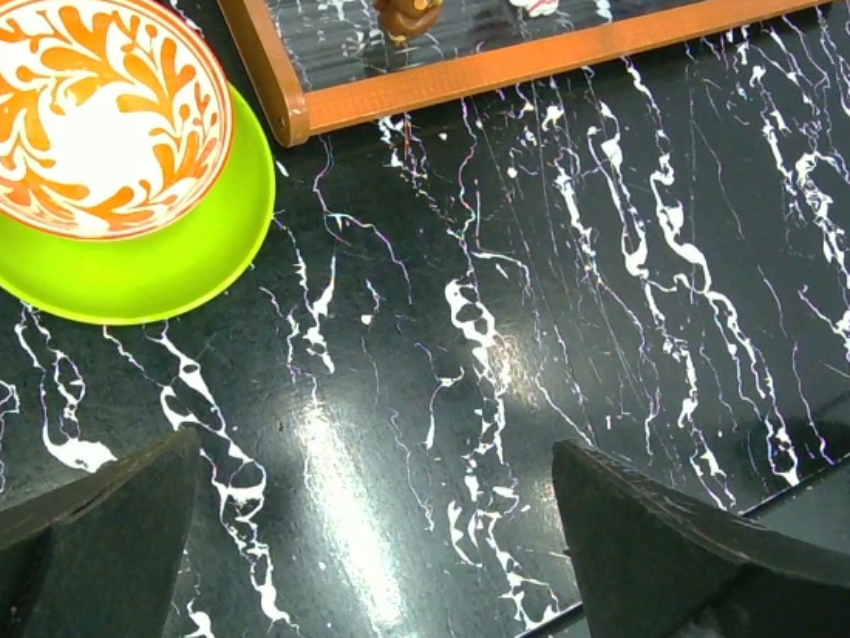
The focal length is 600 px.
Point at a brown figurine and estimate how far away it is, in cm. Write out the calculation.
Location: (413, 16)
Endpoints: (379, 19), (436, 19)
Size in pixels = 436 - 379 = 57 px
True size ~ 3.1 cm
Depth = focal length * true size / size in pixels = 600 * 3.1 / 57 = 32.6 cm
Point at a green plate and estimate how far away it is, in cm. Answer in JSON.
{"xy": [156, 277], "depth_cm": 29.8}
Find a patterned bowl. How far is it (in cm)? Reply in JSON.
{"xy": [81, 108], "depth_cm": 28.5}
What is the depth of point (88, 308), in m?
0.28
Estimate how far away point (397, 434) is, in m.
0.33
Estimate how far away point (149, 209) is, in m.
0.28
